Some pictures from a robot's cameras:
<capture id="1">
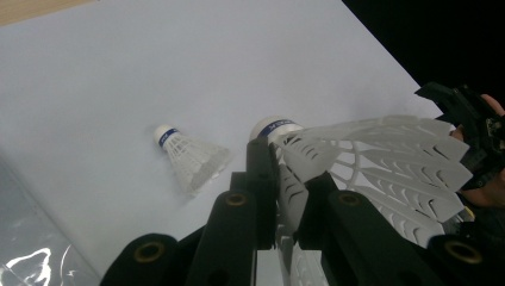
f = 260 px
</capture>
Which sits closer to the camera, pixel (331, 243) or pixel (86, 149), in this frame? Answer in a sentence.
Of pixel (331, 243) and pixel (86, 149), the lower depth value goes to pixel (331, 243).
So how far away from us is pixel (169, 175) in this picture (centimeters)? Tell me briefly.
The estimated depth of pixel (169, 175) from the camera is 28.2cm.
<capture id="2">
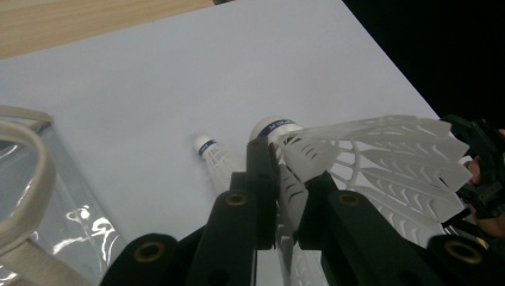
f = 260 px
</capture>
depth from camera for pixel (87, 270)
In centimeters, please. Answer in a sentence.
From where the picture was taken, pixel (87, 270) is about 24.4cm away.
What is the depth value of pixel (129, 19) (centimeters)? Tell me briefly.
Looking through the camera, pixel (129, 19) is about 37.7cm away.
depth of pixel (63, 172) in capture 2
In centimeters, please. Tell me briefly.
Pixel (63, 172) in capture 2 sits 26.4cm from the camera.
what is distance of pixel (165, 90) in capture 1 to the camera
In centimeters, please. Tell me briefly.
Pixel (165, 90) in capture 1 sits 31.3cm from the camera.
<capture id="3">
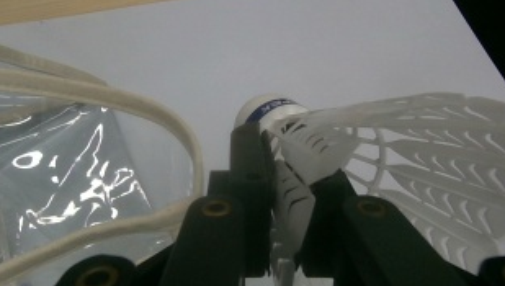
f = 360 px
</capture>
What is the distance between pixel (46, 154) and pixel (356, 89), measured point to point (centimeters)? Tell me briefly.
The estimated distance from pixel (356, 89) to pixel (46, 154) is 34.9cm.
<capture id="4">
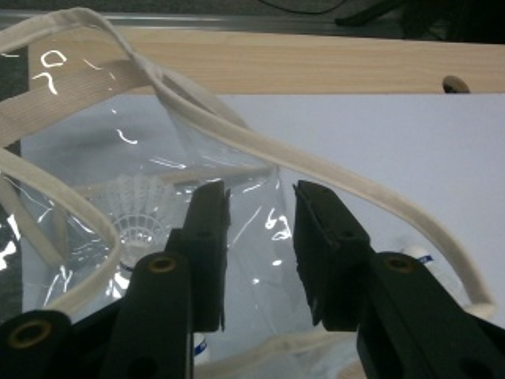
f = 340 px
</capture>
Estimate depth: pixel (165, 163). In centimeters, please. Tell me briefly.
The camera is separated from pixel (165, 163) by 30.9cm.
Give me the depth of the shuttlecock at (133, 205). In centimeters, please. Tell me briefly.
The shuttlecock at (133, 205) is at a depth of 28.6cm.
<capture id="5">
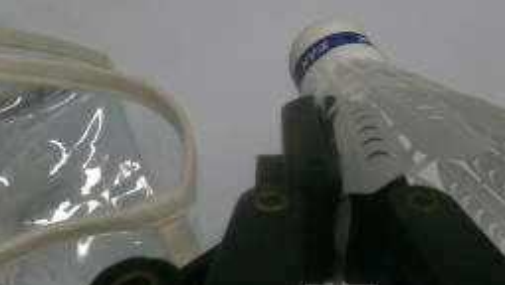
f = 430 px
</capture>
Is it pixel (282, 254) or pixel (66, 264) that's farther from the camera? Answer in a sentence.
As for pixel (282, 254) and pixel (66, 264), the farther away is pixel (66, 264).
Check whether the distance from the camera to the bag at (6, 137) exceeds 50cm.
no
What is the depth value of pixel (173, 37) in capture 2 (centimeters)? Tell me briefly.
Pixel (173, 37) in capture 2 lies at roughly 36.7cm from the camera.
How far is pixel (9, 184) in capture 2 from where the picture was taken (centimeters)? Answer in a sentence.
Relative to the camera, pixel (9, 184) in capture 2 sits at a depth of 24.4cm.
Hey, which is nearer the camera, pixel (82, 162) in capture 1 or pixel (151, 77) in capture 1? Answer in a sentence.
Measured from the camera, the closer of pixel (82, 162) in capture 1 and pixel (151, 77) in capture 1 is pixel (82, 162) in capture 1.
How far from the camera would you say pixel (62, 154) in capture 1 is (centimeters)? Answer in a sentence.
The z-distance from the camera to pixel (62, 154) in capture 1 is 25.3cm.
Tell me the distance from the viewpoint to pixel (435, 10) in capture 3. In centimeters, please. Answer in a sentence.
The estimated depth of pixel (435, 10) in capture 3 from the camera is 56.0cm.
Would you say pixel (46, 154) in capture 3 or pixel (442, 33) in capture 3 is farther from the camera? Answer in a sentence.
When pixel (46, 154) in capture 3 and pixel (442, 33) in capture 3 are compared by camera distance, the farther is pixel (442, 33) in capture 3.
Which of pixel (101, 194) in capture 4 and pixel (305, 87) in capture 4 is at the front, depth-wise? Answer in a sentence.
When pixel (101, 194) in capture 4 and pixel (305, 87) in capture 4 are compared by distance to the camera, the closer is pixel (101, 194) in capture 4.
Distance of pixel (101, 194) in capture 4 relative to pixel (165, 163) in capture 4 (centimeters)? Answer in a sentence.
Going straight from pixel (165, 163) in capture 4 to pixel (101, 194) in capture 4 covers 6.2cm.
